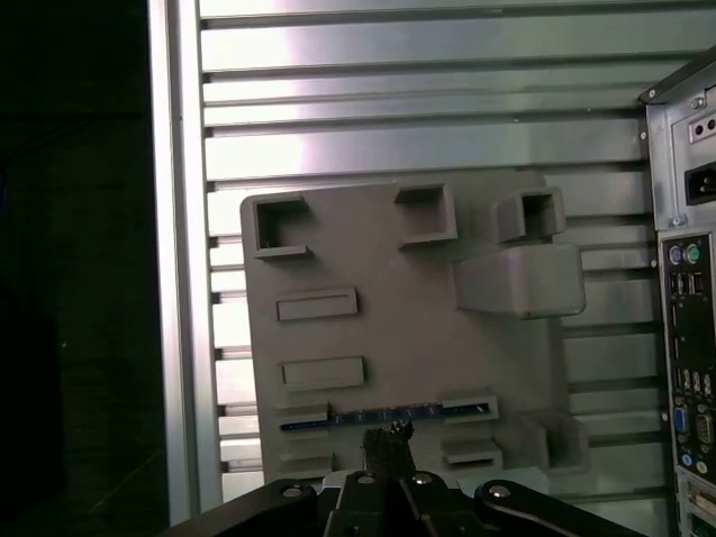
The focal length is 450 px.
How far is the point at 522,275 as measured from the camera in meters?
0.174

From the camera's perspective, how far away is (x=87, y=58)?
1151 mm

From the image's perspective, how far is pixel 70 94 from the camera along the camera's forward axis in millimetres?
1148

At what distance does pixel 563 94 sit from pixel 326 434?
11.57 inches

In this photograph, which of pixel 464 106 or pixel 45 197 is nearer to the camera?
pixel 464 106

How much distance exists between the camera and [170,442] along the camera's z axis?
12.14 inches

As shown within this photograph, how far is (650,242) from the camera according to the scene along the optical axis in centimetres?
32.3

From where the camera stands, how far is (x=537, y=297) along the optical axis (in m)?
0.172

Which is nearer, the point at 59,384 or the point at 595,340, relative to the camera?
the point at 595,340

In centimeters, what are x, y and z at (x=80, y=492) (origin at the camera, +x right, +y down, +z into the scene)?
(-69.9, 56.5, 110.2)

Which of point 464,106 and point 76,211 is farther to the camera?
point 76,211

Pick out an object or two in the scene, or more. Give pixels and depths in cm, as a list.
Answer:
- grey tray (370, 257): 31.0 cm
- slatted counter (392, 134): 32.3 cm

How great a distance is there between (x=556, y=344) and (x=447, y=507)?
0.245 m

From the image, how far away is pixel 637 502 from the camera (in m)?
0.314

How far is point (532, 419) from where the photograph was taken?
0.973 feet

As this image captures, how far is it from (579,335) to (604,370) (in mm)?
30

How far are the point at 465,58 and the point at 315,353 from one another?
0.240m

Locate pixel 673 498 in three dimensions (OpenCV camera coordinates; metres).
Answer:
(0.227, 0.165, 0.314)
